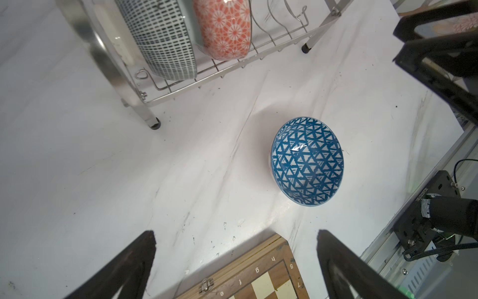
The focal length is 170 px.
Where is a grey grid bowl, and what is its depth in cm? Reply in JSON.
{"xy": [153, 18], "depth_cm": 12.4}
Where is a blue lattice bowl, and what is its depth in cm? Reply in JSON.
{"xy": [306, 154], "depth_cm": 28.4}
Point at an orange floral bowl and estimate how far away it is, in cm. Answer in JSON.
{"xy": [223, 16], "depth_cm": 14.7}
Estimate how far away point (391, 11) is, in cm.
41.5
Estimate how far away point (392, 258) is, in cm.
31.6
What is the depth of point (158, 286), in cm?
21.7
